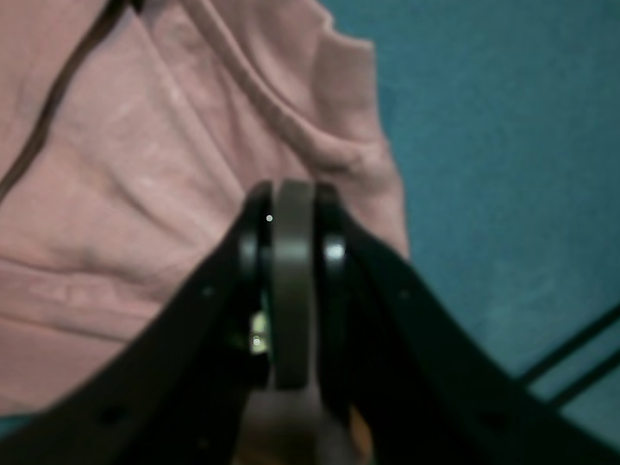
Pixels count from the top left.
the spot at pixel <583, 162> distance from viewpoint ... 4.1 inches
distance from camera to the spot at pixel <391, 271> ... 3.4 inches
camera range to the spot at pixel <424, 6> ... 4.3 inches
the spot at pixel <396, 303> or the spot at pixel <459, 225> farther away ... the spot at pixel <459, 225>
the spot at pixel <391, 271>–the spot at pixel <583, 162> distance ... 2.1 inches
the spot at pixel <479, 120> depth (from camera) ... 4.3 inches
spatial distance the spot at pixel <424, 6> to the spot at pixel <459, 225> ... 2.0 inches
real distance the spot at pixel <479, 120> to the spot at pixel <598, 166> ... 1.1 inches
